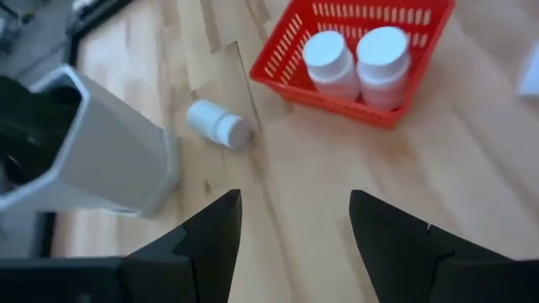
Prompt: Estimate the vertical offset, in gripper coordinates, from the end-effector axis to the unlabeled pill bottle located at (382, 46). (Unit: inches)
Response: You'd move 2.4in up.

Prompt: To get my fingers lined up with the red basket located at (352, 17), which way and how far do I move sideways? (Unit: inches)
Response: Best guess: 2.8in right.

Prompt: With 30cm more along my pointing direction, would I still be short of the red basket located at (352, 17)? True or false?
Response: false

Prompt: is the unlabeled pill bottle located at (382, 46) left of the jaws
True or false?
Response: false

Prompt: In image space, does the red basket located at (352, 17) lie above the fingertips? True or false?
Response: True.

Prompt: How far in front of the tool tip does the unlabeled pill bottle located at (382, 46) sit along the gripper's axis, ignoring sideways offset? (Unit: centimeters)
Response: I'd say 12.3cm.

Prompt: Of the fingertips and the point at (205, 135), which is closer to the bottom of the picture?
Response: The fingertips are nearer the bottom of the picture than the point at (205, 135).

